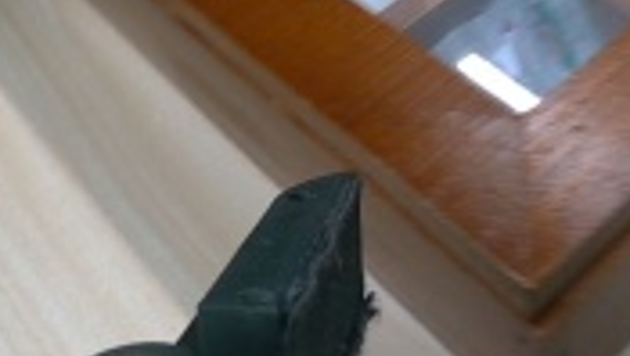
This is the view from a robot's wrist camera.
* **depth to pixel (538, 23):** 14.5cm
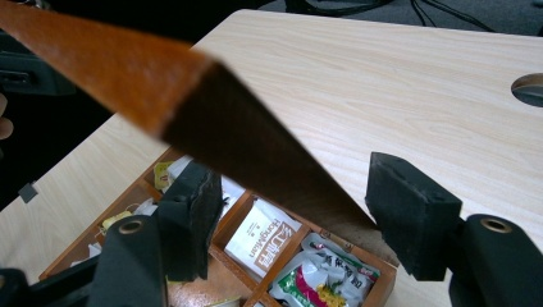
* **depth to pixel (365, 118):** 32.2cm
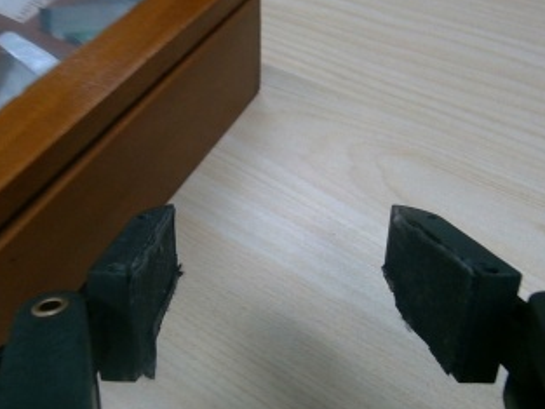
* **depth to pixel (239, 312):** 13.6cm
